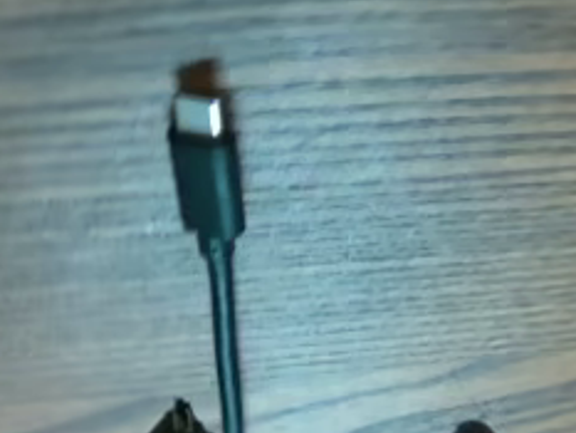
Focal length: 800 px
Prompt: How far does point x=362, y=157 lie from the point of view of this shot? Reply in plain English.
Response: About 5.7 inches.

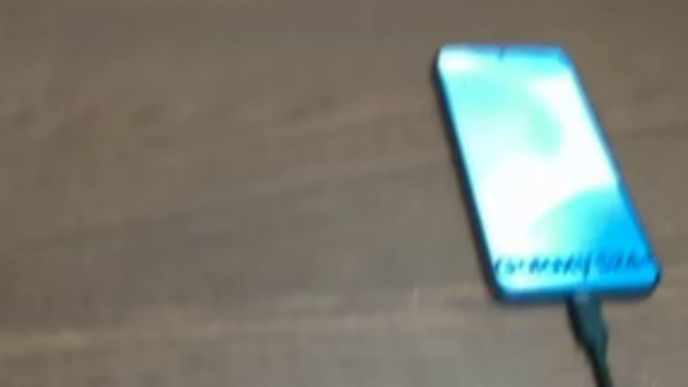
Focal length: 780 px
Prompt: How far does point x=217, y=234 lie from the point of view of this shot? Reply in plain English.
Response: About 13.1 inches.

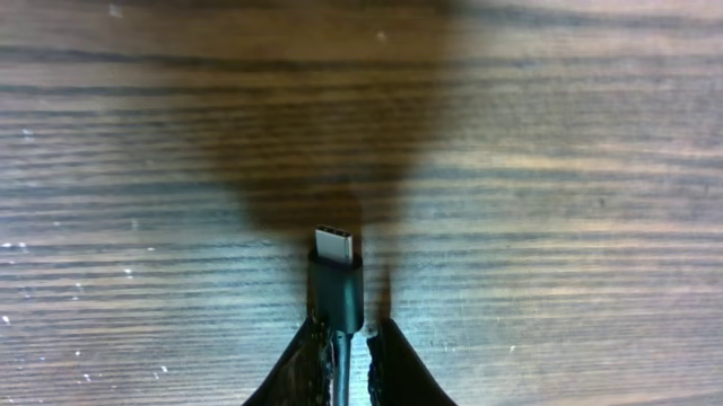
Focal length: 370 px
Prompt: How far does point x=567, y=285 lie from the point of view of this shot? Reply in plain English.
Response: About 3.7 inches.

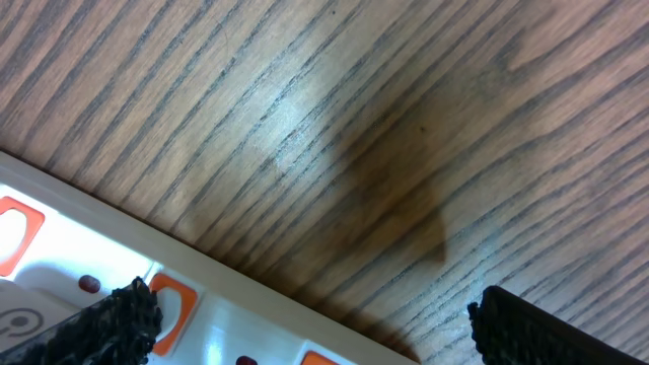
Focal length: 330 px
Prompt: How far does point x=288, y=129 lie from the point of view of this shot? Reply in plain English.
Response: About 4.3 inches.

